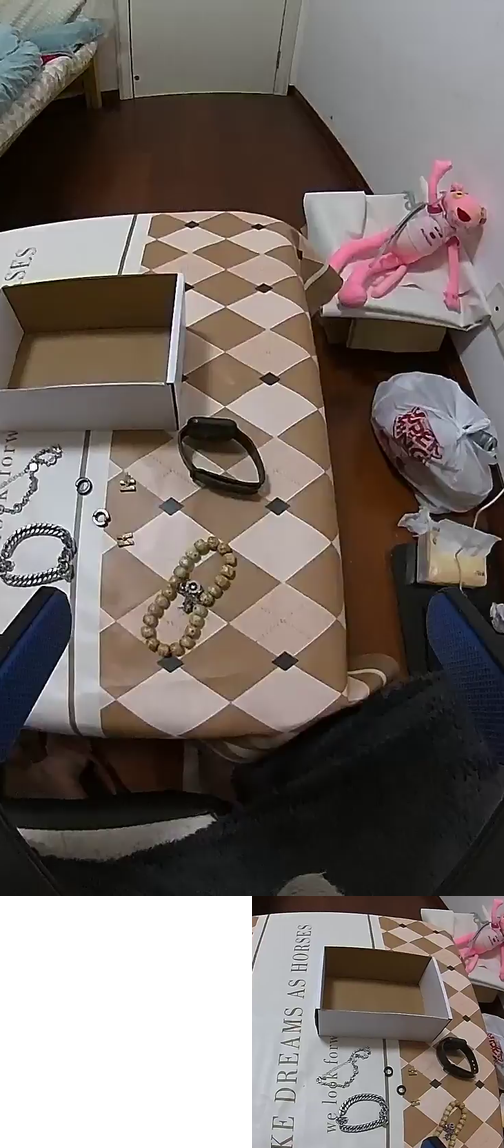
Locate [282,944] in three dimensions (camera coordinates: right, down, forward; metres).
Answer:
(-0.176, -0.157, 0.433)

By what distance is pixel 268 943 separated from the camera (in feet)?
1.416

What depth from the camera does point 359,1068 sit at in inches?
13.09

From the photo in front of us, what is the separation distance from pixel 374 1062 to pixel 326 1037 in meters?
0.077

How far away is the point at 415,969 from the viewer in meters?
0.403

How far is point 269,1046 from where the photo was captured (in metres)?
0.321

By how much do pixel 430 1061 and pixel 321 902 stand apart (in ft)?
4.160

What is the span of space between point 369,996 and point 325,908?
109.3 centimetres

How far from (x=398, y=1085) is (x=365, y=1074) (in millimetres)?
49

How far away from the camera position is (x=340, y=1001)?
0.382 m

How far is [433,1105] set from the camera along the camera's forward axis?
328mm

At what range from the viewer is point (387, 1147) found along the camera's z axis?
284mm

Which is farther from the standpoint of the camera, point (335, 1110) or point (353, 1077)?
point (353, 1077)

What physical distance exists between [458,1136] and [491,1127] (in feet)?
0.221

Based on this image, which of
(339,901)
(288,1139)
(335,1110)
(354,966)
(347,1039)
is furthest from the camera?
(339,901)

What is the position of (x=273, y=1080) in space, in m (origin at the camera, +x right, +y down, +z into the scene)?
(-0.139, 0.076, 0.297)

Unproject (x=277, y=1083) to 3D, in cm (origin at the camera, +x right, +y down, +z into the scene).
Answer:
(-13.3, 8.0, 29.6)

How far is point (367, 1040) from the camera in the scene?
1.175 feet

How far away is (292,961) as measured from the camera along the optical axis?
0.414 m

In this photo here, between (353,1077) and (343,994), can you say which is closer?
(353,1077)

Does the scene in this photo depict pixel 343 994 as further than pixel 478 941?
No

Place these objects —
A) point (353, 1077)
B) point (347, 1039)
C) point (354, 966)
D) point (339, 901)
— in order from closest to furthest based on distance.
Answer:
point (353, 1077) → point (347, 1039) → point (354, 966) → point (339, 901)

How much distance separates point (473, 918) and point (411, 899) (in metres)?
0.594
